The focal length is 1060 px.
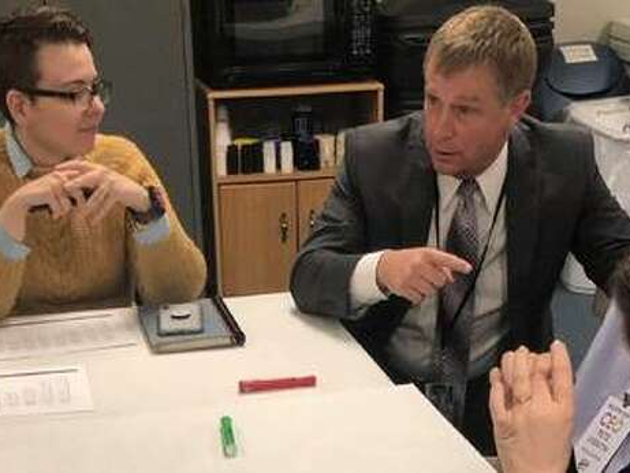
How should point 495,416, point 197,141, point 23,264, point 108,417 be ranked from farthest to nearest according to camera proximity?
point 197,141 > point 23,264 > point 108,417 > point 495,416

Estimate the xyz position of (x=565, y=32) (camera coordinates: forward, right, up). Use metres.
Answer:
(4.16, 0.98, 0.80)

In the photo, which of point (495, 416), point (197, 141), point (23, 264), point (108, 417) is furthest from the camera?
point (197, 141)

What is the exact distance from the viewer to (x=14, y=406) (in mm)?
1558

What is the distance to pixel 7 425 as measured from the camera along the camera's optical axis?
59.2 inches

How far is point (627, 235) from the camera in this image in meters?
2.03

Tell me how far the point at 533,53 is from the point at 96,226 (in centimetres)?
91

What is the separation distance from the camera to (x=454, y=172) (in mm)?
1970

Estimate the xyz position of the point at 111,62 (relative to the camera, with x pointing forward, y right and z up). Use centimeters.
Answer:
(345, -67, 57)

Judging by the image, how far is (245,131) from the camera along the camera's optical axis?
3927 mm

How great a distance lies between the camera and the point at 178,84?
3521 mm

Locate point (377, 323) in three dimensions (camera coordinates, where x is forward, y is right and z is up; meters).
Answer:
(1.98, 0.12, -0.16)

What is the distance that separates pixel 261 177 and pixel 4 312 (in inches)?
70.6

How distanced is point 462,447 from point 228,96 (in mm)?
2275

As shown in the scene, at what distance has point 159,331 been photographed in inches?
72.1

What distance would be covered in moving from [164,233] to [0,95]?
1.51ft

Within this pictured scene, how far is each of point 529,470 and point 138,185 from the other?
1.07 m

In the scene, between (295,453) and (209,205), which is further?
(209,205)

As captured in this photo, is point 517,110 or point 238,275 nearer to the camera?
point 517,110

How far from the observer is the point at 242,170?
11.9 feet

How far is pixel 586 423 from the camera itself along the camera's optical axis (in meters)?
1.73

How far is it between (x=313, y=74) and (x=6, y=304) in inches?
75.2

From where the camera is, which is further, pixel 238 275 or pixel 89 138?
pixel 238 275
